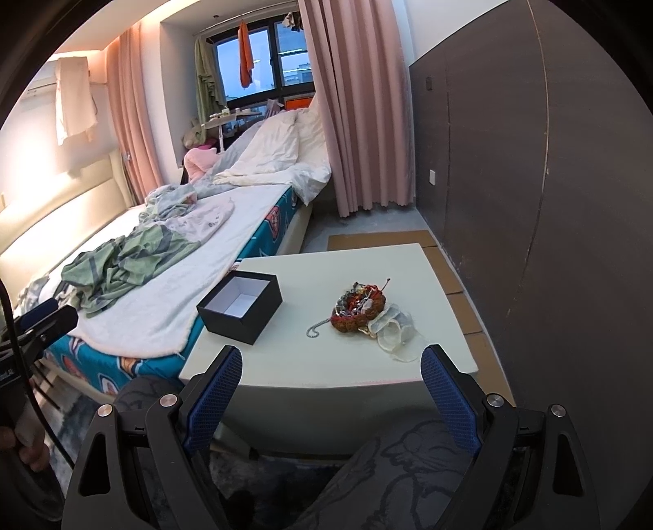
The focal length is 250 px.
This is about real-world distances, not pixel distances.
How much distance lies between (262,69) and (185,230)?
101.68 inches

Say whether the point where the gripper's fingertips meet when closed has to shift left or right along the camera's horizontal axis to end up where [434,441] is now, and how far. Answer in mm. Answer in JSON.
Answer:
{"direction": "right", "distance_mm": 115}

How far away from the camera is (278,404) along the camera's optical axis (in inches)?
13.11

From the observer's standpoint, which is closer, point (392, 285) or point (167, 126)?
point (392, 285)

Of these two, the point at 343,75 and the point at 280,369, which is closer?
the point at 280,369

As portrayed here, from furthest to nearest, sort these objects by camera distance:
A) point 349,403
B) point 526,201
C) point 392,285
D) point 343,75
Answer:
point 343,75 > point 526,201 > point 392,285 > point 349,403

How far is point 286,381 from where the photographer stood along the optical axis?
0.316m

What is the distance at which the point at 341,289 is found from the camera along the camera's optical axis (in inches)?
18.75

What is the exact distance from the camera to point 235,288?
479mm

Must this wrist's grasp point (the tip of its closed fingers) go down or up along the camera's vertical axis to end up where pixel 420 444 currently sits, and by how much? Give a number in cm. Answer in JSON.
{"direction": "down", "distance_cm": 14.6}

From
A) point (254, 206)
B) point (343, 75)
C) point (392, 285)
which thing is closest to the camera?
point (392, 285)

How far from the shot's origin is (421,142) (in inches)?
58.36

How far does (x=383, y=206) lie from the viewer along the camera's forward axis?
188.6 cm

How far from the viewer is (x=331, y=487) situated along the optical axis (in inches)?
9.13

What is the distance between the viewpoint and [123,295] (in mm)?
549

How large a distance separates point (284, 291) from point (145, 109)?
2486mm

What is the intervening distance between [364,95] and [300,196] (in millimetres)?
905

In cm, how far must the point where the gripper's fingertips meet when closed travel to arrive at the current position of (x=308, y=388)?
20.7

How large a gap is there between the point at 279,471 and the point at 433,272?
644mm

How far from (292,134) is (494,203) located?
1485mm

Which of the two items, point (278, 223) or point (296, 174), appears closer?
point (278, 223)

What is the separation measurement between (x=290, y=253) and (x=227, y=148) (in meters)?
1.305

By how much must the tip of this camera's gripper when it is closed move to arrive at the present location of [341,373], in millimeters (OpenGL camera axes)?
(15, -88, -192)

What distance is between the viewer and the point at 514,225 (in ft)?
2.069

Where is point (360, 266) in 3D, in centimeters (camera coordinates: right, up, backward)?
(6.5, 3.1, -53.3)

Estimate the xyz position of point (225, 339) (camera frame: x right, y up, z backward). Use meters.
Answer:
(-0.178, -0.101, -0.394)

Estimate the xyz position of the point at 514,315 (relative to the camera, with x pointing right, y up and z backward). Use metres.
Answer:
(0.603, -0.116, -0.657)
